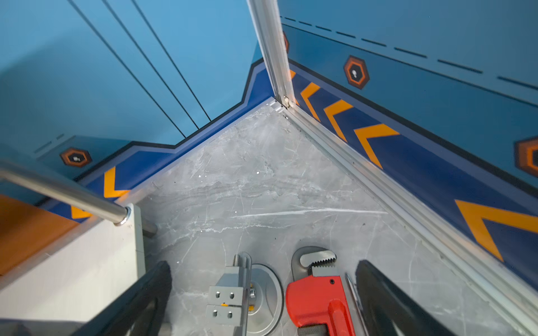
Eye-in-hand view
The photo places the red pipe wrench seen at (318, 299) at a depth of 20.3 cm.
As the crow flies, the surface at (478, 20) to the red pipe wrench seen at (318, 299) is 26.7 cm.
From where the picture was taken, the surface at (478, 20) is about 14.2 cm away.
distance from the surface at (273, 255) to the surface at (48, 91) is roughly 43.3 cm
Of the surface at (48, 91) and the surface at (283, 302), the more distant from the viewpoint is the surface at (48, 91).
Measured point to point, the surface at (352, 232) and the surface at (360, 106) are 18.0 cm apart.
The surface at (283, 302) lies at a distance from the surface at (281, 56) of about 41.8 cm.
